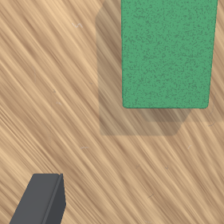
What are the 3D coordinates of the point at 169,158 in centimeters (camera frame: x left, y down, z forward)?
(-5.0, 4.0, 30.6)

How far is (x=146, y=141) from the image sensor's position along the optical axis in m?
0.30

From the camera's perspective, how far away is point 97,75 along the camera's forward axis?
27.9 centimetres

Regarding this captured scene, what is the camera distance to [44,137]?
12.03 inches

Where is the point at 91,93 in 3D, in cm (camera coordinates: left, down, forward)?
(1.6, -1.5, 28.6)

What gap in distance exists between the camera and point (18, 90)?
0.29m

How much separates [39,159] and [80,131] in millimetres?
46

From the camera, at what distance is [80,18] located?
10.31 inches

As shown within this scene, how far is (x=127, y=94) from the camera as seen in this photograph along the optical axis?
0.26 m

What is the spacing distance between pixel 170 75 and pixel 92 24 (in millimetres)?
70

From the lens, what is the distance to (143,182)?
318mm

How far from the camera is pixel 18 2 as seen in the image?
260mm

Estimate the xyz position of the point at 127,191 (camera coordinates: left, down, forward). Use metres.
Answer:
(-0.015, 0.072, 0.323)

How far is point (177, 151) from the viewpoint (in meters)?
0.30

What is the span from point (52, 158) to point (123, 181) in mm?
66
